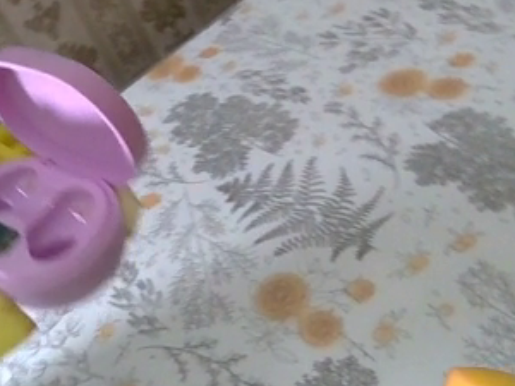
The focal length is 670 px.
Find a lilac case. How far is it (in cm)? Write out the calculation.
Position in the image: (35, 227)
Opposite edges: (15, 301), (72, 61)
Size in the image = √((72 - 15)² + (301 - 61)²) = 247 px
Actual size ≈ 6.3 cm
Distance from the camera = focal length × actual size / size in the image = 670 × 6.3 / 247 = 17.1 cm
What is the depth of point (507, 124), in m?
0.525
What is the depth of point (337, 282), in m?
0.479
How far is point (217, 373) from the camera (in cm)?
46.2
